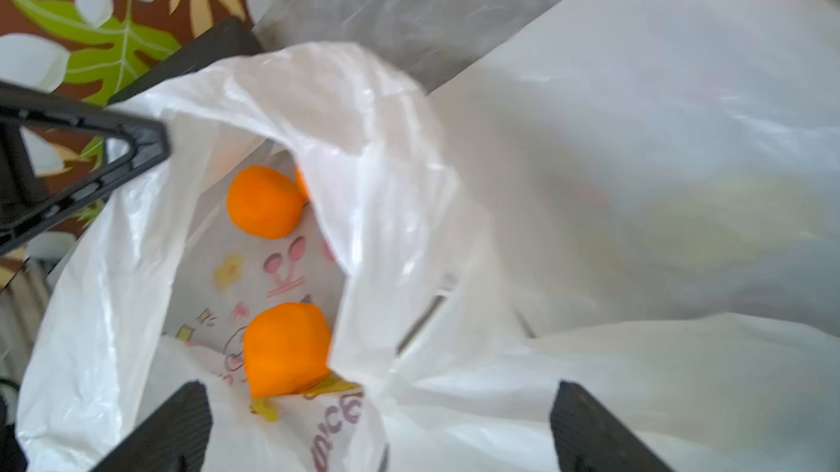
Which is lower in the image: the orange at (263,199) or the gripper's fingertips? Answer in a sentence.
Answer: The gripper's fingertips are lower in the image.
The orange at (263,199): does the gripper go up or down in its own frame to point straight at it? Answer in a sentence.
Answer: In the tool frame, the vertical direction toward the orange at (263,199) is down.
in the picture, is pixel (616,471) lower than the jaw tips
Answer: Yes.
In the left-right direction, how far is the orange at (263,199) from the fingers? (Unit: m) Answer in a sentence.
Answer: The left/right displacement of the orange at (263,199) relative to the tool tip is 0.110 meters to the left.
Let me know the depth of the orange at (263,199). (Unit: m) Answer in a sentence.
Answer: In this image, the depth of the orange at (263,199) is roughly 0.375 meters.
